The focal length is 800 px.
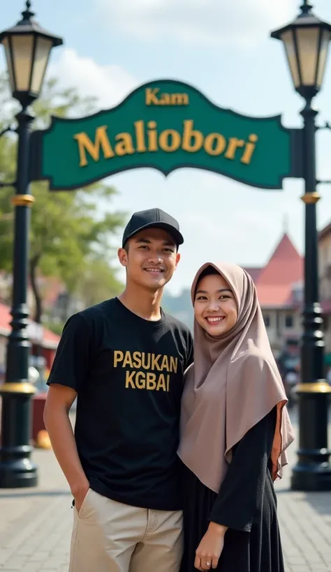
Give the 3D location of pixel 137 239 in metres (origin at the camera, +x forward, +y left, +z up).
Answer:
(3.22, 0.11, 0.19)

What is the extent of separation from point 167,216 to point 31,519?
439 cm

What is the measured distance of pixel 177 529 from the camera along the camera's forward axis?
310cm

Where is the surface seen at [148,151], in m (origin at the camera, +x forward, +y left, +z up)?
(8.79, 0.19, 1.47)

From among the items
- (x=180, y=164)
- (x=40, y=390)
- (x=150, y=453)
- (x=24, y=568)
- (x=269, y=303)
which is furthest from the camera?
(x=269, y=303)

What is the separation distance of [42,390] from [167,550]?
17662mm

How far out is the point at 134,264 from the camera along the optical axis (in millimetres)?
3213

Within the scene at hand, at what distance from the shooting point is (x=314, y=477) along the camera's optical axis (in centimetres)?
812

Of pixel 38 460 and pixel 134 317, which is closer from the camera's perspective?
pixel 134 317

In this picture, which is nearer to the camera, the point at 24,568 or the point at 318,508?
the point at 24,568

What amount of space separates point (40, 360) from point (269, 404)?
2553 cm

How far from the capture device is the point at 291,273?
7888 cm

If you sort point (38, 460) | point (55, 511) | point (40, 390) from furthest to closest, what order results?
point (40, 390)
point (38, 460)
point (55, 511)

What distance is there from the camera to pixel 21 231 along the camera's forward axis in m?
8.63

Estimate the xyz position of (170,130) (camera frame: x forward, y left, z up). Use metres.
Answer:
(8.79, -0.06, 1.70)

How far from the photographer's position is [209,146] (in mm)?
8805

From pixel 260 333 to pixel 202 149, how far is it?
598 cm

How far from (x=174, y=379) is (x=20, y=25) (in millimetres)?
6616

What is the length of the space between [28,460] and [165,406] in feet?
18.4

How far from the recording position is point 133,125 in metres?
8.83

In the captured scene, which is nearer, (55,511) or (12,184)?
(55,511)

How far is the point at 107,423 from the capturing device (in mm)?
3059

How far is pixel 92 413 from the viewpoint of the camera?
310cm
